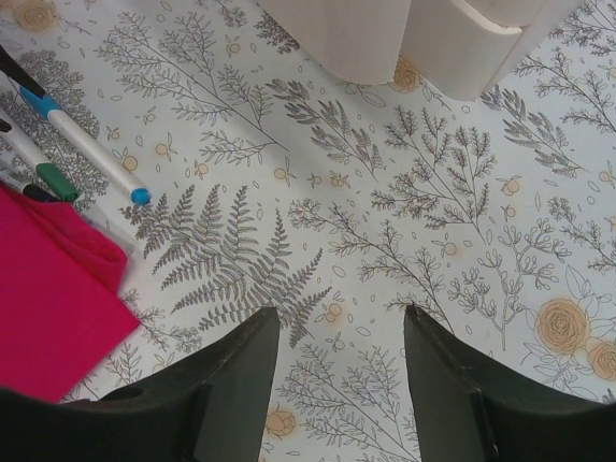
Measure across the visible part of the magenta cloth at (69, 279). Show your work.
Actual size ≈ 11.9 cm
Edges: (69, 204), (69, 390)
Size in the image = 390 − 204 = 186 px
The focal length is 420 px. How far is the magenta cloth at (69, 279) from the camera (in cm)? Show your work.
Depth = focal length × actual size ÷ size in the image = 420 × 11.9 ÷ 186 = 26.9 cm
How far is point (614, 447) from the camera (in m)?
0.039
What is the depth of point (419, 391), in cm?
12.2
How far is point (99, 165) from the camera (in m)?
0.298
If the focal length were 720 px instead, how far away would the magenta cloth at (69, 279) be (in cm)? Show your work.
Depth = focal length × actual size ÷ size in the image = 720 × 11.9 ÷ 186 = 46.1 cm
